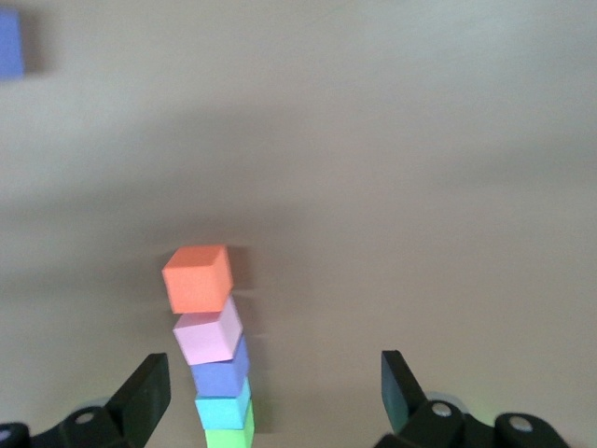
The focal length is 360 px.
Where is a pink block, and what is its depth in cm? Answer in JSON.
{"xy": [208, 336], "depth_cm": 45.0}
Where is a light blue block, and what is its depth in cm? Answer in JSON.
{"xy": [220, 413], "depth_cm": 50.2}
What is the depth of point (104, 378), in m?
0.58
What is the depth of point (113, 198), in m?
0.46
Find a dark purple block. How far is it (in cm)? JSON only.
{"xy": [220, 378], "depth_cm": 47.9}
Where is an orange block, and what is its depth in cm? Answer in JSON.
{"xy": [198, 277], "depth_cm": 42.8}
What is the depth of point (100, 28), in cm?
37.9
